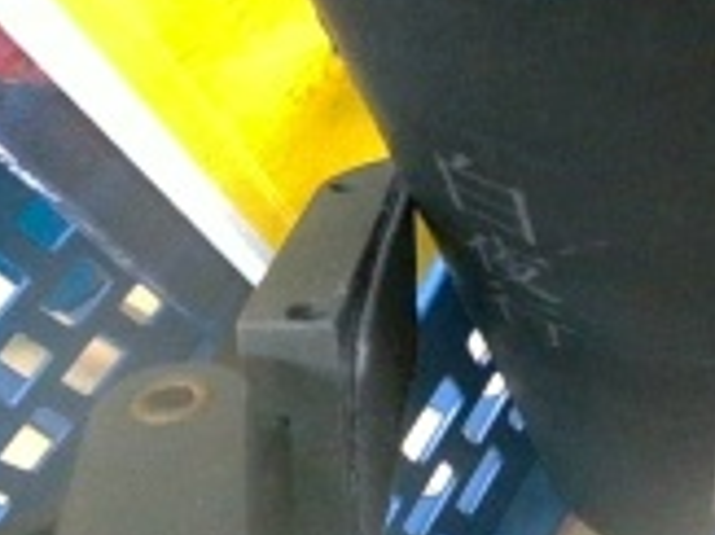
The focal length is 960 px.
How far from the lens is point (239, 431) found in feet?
0.221

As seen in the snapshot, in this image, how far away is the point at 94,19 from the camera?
0.119 metres

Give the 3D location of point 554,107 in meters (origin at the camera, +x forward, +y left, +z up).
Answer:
(0.062, -0.013, 0.011)

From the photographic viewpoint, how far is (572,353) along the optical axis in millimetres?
94

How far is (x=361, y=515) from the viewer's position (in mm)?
78

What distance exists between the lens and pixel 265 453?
7.0cm

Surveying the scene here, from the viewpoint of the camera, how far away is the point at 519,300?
0.089 m

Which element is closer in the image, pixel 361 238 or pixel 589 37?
pixel 589 37

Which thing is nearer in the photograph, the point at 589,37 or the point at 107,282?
the point at 589,37

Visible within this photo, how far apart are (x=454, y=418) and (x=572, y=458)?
0.065 ft

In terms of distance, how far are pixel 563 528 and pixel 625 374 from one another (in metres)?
0.106

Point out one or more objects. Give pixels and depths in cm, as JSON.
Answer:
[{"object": "dark book", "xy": [589, 72], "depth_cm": 5.8}]

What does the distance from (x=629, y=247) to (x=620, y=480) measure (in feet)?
0.259

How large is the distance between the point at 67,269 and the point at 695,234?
0.144m

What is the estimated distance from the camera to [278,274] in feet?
0.272

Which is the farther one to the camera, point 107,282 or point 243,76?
point 107,282

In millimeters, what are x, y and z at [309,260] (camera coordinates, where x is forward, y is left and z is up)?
(84, 4, 1)

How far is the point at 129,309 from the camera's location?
211mm
